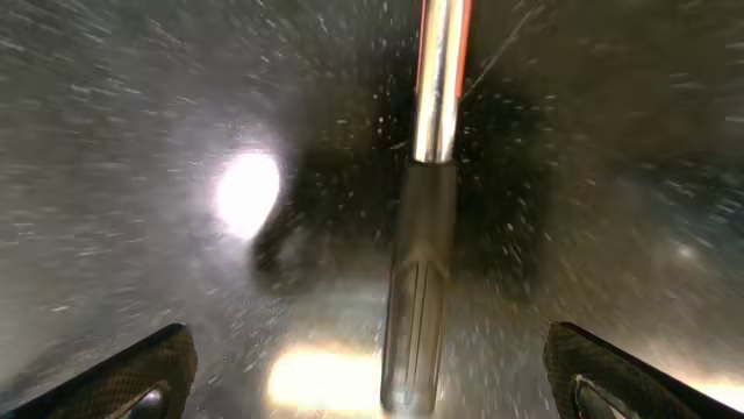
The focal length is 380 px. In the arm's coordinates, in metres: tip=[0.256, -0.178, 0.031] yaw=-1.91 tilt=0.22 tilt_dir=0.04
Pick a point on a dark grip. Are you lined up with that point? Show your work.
Dark grip: at (415, 279)
Going straight down, the gripper lands at: (378, 286)
Error right in the picture ≈ 0.011 m
Error up in the picture ≈ 0.010 m
Picture right, in the arm's axes = (cos(yaw), sin(yaw)) = (cos(-1.91), sin(-1.91)) = (-0.333, -0.943)
Picture up, in the arm's axes = (-sin(yaw), cos(yaw)) = (0.943, -0.333)
Move = error right · picture right + error up · picture up = 0.011 · (-0.333, -0.943) + 0.010 · (0.943, -0.333) = (0.006, -0.014) m
New position = tip + move = (0.256, -0.178) + (0.006, -0.014) = (0.262, -0.192) m
Length of the move = √(0.006² + (-0.014)²) = 0.015 m
Lined up (within 0.02 m)? 0.015 < 0.02, so yes
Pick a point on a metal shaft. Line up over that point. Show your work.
Metal shaft: at (440, 80)
Going straight down, the gripper lands at: (378, 286)
Error right in the picture ≈ 0.014 m
Error up in the picture ≈ 0.062 m
Picture right, in the arm's axes = (cos(yaw), sin(yaw)) = (cos(-1.91), sin(-1.91)) = (-0.333, -0.943)
Picture up, in the arm's axes = (-sin(yaw), cos(yaw)) = (0.943, -0.333)
Move = error right · picture right + error up · picture up = 0.014 · (-0.333, -0.943) + 0.062 · (0.943, -0.333) = (0.054, -0.034) m
New position = tip + move = (0.256, -0.178) + (0.054, -0.034) = (0.310, -0.212) m
Length of the move = √(0.054² + (-0.034)²) = 0.064 m
Already lined up (within 0.02 m)? 0.064 ≥ 0.02, so no
